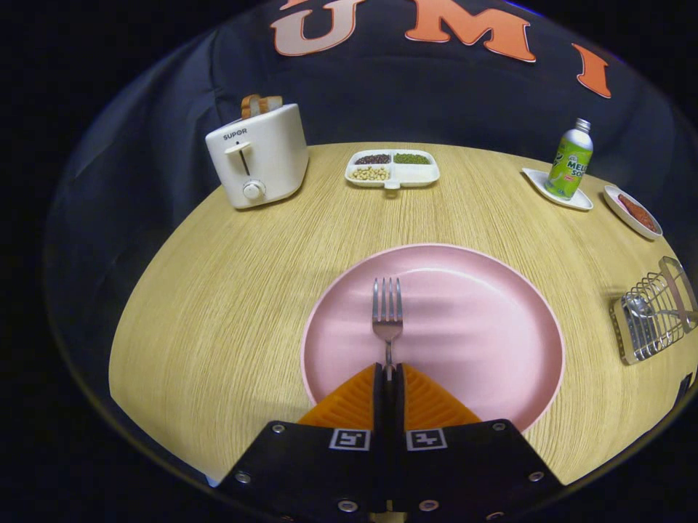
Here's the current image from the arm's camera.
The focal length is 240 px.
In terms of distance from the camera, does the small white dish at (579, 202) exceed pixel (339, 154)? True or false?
false
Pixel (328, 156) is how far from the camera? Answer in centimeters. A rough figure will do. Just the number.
50
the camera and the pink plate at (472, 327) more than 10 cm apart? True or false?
true
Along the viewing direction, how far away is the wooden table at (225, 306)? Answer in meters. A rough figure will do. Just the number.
0.23
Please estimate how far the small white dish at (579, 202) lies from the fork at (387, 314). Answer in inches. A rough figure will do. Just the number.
18
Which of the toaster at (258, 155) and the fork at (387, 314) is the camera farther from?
toaster
